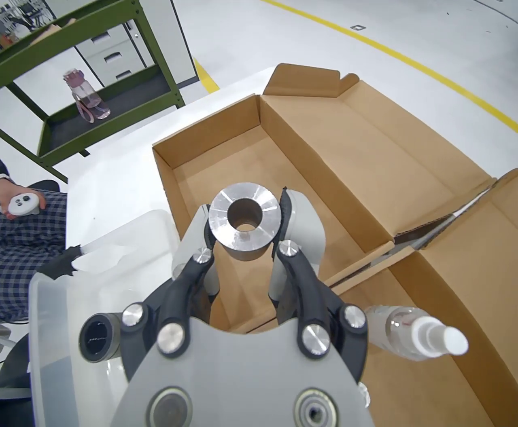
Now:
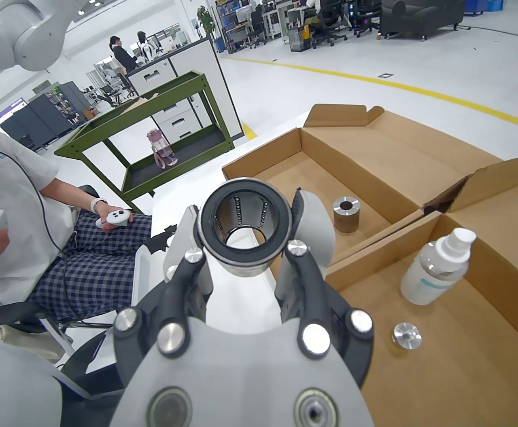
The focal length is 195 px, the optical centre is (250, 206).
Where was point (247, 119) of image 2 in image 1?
[202, 58]
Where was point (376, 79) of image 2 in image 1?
[349, 30]
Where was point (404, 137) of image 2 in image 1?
[378, 120]
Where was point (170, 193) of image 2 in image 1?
[90, 170]
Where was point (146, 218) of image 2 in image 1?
[65, 200]
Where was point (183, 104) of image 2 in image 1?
[118, 33]
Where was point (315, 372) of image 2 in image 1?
on the gripper
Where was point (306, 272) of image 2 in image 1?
on the gripper
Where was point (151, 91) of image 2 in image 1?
[68, 15]
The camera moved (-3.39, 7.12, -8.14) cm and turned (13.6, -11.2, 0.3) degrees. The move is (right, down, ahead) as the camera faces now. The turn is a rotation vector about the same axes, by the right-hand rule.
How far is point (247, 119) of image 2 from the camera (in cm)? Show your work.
Match in image 1: (202, 58)
Lens distortion: too large to triangulate
Depth by eye: about 231.1 cm
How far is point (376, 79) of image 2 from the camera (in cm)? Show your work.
Match in image 1: (349, 30)
Lens distortion: too large to triangulate
Depth by eye: about 197.3 cm
